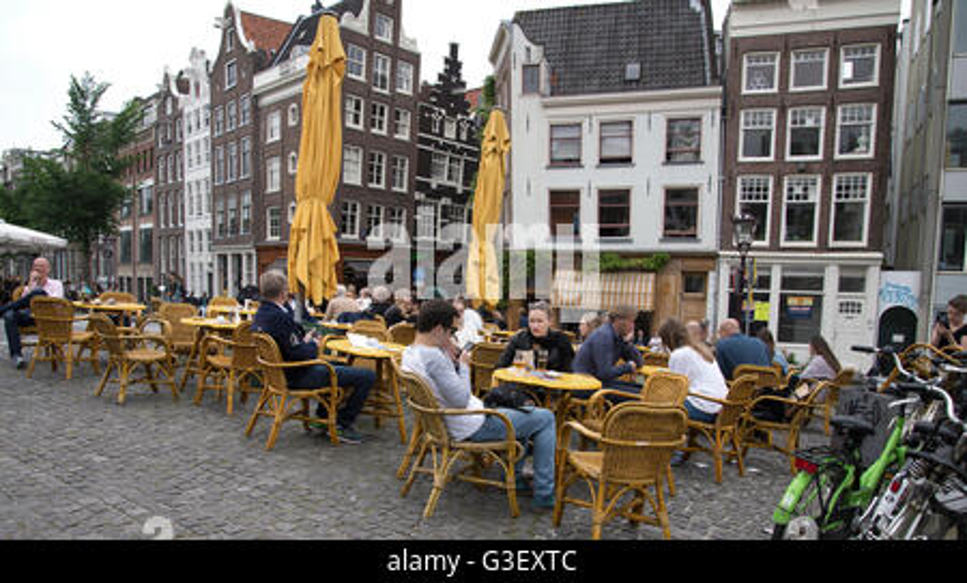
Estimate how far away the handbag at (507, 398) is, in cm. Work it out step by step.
Endpoints: (484, 395), (530, 399)
Physical size ~ 33.7 cm
Apparent size = sqrt((530 - 484)**2 + (399 - 395)**2) = 46 px
Focal length ~ 550 px
Depth = focal length * physical size / apparent size = 550 * 33.7 / 46 = 402.9 cm
